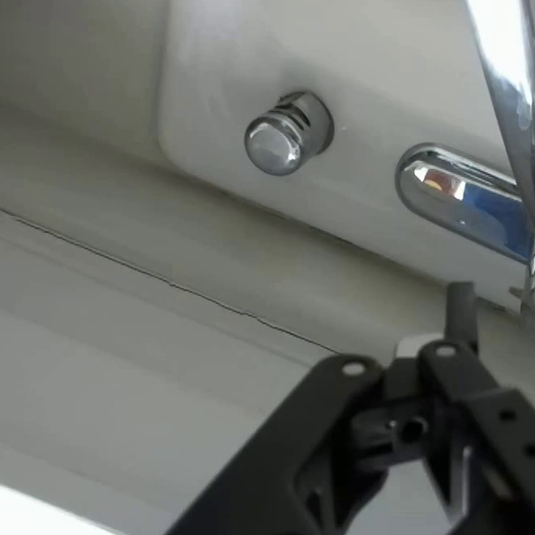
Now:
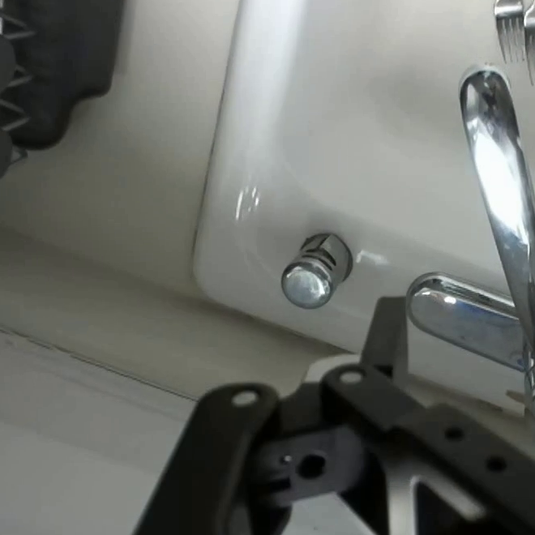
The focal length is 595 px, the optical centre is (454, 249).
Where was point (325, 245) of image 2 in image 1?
[299, 102]
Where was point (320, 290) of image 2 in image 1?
[290, 154]
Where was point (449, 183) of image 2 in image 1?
[448, 31]
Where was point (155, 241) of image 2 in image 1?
[113, 98]
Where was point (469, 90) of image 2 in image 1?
out of view
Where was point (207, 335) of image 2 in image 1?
[173, 207]
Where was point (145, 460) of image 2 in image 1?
[87, 333]
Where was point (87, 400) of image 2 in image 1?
[29, 266]
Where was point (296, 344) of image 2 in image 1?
[273, 222]
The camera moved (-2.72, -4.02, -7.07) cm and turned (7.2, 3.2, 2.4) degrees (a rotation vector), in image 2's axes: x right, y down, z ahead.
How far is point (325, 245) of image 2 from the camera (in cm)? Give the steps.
Match in image 1: (299, 102)
Lens distortion: small
Corrected for the turn = (299, 102) rotated by (-7.2, -3.2, -2.4) degrees = (262, 185)
Shift in x = 262 - 325 = -63 px
Pixels from centre = 262 - 454 = -192 px
Depth = (focal length * move right - pixels from centre * move ahead) / shift = (595 * (-2.72) - (-192) * (-7.07)) / (-63) = (-1618.4 - 1357.44) / (-63) = -2975.84 / (-63) = 47.2 cm
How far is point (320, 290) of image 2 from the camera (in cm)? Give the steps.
Match in image 1: (290, 154)
Lens distortion: small
Corrected for the turn = (290, 154) rotated by (-7.2, -3.2, -2.4) degrees = (253, 236)
Shift in x = 253 - 320 = -67 px
Pixels from centre = 253 - 454 = -201 px
Depth = (focal length * move right - pixels from centre * move ahead) / shift = (595 * (-2.72) - (-201) * (-7.07)) / (-67) = (-1618.4 - 1421.07) / (-67) = -3039.47 / (-67) = 45.4 cm
